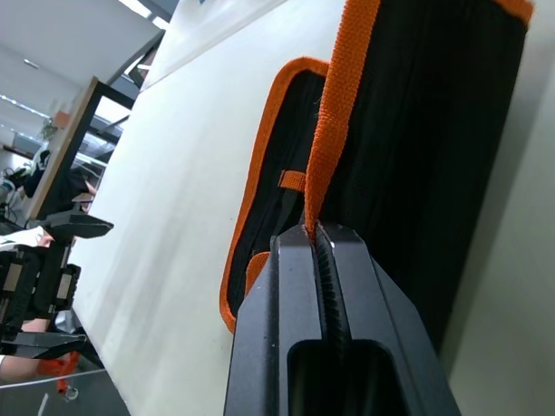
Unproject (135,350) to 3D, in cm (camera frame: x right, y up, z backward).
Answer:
(-12.0, -12.0, -29.7)

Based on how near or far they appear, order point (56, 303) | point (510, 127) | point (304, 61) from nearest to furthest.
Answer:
point (510, 127) → point (304, 61) → point (56, 303)

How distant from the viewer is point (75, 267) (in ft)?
0.956

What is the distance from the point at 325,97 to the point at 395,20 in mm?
32

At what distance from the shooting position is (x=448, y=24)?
11.5 cm

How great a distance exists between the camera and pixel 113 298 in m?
0.383

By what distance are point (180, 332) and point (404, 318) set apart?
0.224 m

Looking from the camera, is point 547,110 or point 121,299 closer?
point 547,110

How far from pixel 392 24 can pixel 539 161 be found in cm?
6.8

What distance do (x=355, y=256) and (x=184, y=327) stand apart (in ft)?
0.695

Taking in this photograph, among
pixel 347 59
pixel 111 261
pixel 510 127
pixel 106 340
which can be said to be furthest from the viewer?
pixel 111 261

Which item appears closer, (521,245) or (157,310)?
(521,245)

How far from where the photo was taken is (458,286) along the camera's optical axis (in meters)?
0.122

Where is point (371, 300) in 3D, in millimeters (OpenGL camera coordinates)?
(17, -17, -64)

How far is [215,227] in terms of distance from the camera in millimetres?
276

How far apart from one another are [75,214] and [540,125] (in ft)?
0.941

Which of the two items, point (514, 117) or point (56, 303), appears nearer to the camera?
point (514, 117)

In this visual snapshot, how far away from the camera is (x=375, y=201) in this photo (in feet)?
0.361

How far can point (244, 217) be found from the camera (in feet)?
0.671

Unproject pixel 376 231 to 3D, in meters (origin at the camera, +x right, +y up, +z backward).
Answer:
(0.031, -0.007, -0.113)

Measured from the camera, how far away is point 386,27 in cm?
10.7

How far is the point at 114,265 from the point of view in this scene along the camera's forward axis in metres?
0.422

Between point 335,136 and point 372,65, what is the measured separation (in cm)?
2.4
